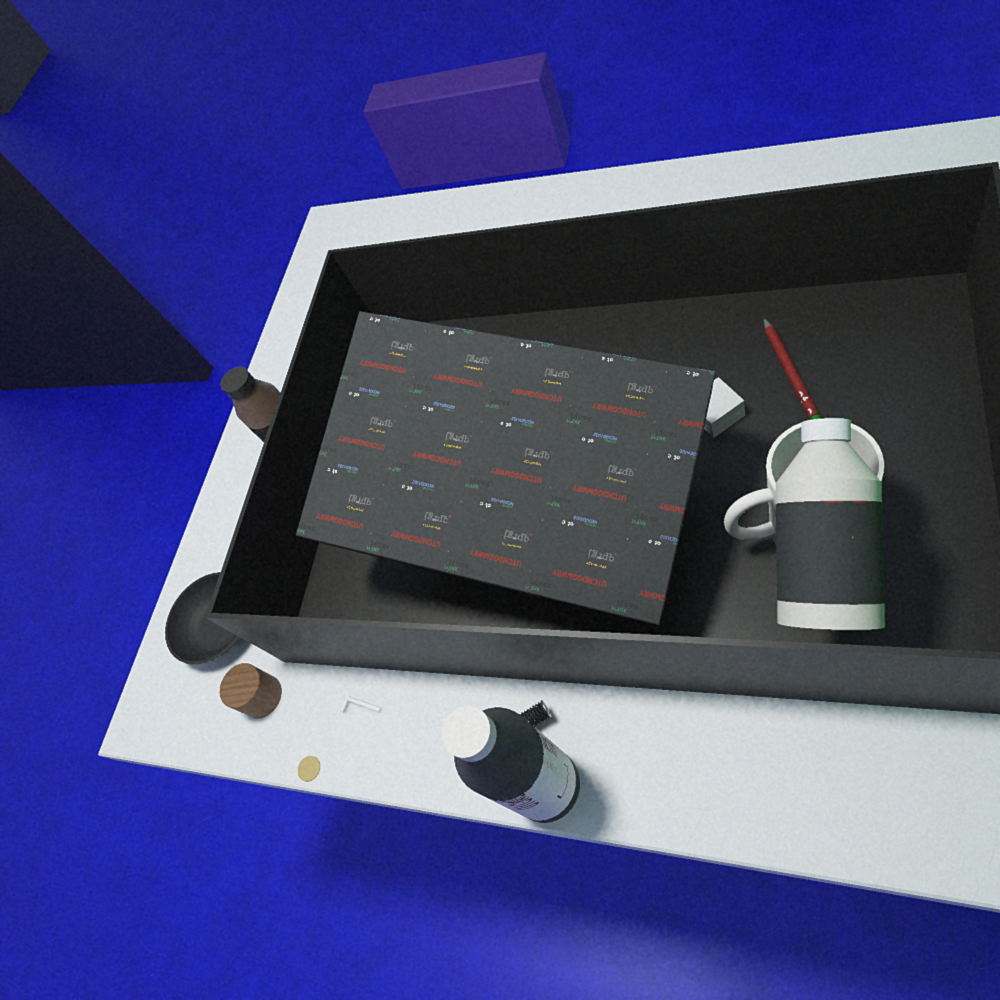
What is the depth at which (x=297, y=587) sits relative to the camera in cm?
76.2

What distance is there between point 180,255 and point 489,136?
3.068 ft

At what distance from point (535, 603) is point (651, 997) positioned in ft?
2.237

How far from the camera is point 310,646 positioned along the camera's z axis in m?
0.679

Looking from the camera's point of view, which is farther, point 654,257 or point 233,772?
point 654,257

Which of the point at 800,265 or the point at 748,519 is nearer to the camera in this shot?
the point at 748,519

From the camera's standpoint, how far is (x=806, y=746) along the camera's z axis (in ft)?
1.892

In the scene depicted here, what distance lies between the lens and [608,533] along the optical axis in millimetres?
592

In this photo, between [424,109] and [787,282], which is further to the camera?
[424,109]

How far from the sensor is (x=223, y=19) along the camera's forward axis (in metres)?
2.785

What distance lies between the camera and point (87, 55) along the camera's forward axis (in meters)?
2.994

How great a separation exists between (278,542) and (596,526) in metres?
0.309

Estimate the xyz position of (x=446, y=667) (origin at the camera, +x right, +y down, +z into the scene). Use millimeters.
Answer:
(-45, 140, 671)

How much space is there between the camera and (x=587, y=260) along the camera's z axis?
775mm

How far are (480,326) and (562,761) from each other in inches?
19.05

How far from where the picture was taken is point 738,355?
0.749 meters

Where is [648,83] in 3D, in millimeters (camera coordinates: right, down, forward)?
(356, -999, 1918)
